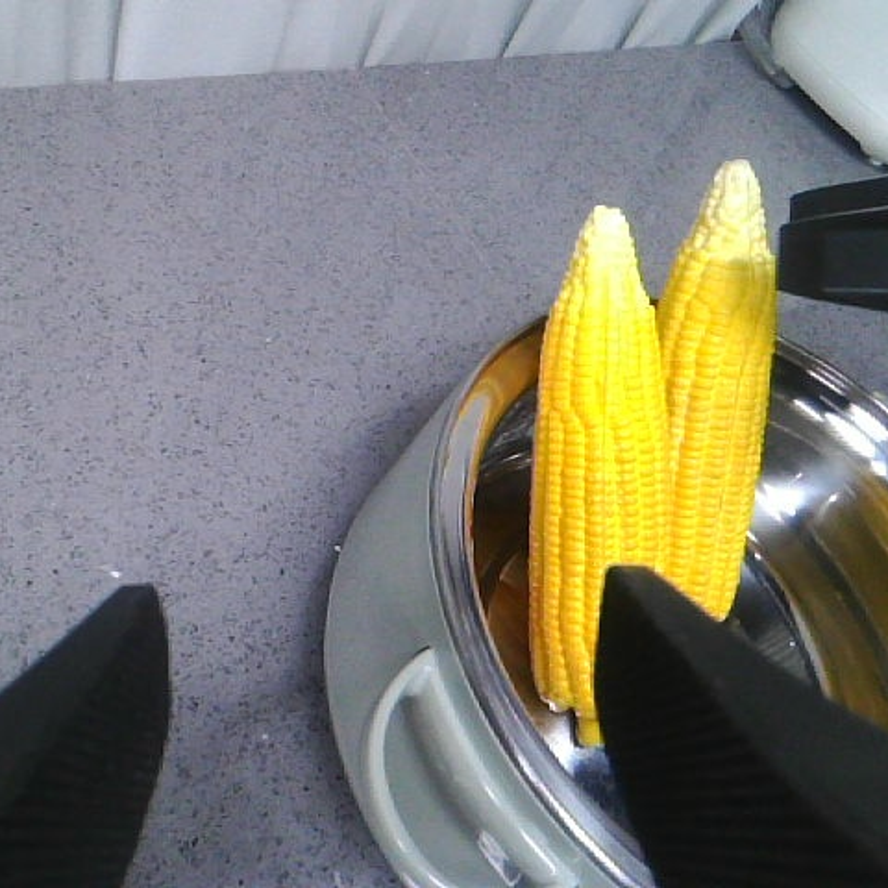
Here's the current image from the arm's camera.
My fingers vs the corn seen at x=598, y=485: how far apart, left to right (mm)? Use signs: + is left.
-78
Give the along-axis distance from the fingertip plane to the pot. Report lengths in mm.
230
how far ahead of the gripper tips is the corn seen at x=598, y=485 along its axis
Report lengths in mm.
181
